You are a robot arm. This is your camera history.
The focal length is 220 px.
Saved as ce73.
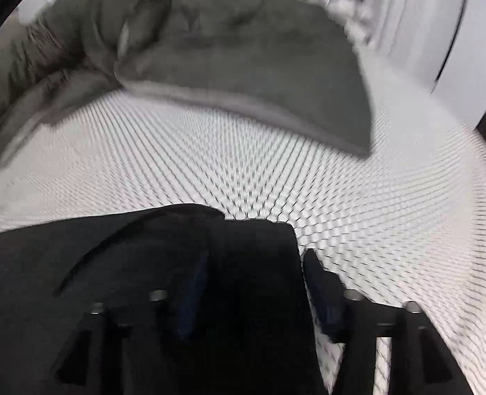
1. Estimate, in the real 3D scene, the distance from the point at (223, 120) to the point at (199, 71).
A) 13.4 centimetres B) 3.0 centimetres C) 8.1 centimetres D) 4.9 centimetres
A
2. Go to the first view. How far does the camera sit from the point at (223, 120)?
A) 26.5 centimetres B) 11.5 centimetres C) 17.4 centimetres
A
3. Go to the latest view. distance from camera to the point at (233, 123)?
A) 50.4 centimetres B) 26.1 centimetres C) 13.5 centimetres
B
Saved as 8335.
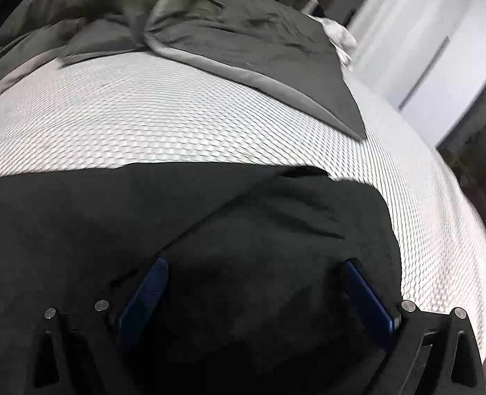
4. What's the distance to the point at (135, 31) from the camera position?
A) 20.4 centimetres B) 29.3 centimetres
B
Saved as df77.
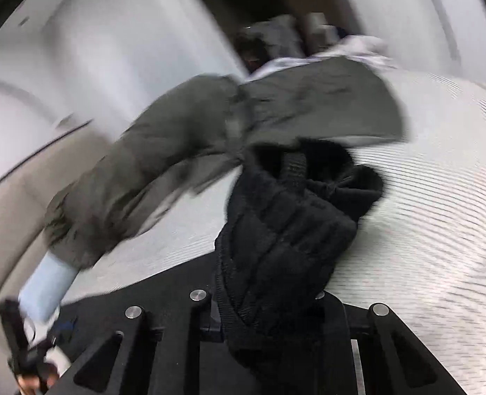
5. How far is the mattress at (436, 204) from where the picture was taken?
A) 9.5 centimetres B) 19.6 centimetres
B
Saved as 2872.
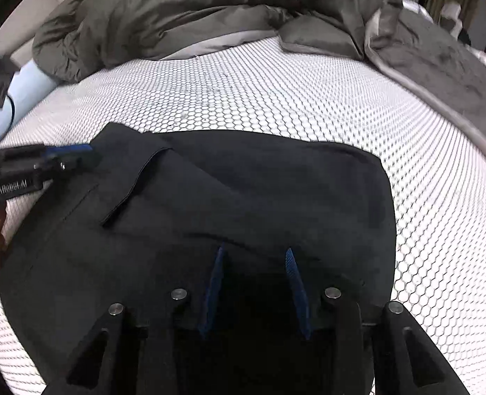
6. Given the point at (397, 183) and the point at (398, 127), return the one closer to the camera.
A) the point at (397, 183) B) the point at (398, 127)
A
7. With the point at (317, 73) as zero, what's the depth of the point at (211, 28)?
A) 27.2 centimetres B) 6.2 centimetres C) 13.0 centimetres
B
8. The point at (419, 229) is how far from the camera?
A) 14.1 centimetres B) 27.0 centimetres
A
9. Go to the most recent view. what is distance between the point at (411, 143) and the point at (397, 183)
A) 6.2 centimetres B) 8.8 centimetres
B
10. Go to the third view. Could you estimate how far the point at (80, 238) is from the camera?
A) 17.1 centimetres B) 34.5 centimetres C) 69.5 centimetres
C
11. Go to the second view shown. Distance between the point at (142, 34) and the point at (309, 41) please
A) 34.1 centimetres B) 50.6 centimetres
B
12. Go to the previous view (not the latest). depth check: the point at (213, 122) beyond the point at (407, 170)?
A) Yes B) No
A
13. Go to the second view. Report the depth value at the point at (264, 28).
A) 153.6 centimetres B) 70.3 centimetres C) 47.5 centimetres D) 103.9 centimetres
C
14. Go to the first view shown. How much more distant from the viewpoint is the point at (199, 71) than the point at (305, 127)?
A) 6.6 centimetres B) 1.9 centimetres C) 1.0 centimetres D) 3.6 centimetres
A
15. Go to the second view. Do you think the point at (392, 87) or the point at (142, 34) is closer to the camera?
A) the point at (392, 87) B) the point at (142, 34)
B
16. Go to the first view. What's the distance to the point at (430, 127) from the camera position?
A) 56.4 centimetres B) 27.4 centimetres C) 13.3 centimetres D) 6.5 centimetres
B
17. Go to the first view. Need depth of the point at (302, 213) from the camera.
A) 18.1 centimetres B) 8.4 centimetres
A
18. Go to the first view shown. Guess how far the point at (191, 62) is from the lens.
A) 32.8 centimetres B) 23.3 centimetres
A
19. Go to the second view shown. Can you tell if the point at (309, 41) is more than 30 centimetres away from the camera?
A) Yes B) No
A
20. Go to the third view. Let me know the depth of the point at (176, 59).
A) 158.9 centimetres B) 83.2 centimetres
A
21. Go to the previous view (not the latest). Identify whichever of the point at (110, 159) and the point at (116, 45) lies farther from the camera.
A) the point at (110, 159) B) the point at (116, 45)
B
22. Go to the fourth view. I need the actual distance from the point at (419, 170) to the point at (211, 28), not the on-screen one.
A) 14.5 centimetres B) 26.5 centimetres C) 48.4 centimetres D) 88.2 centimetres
C
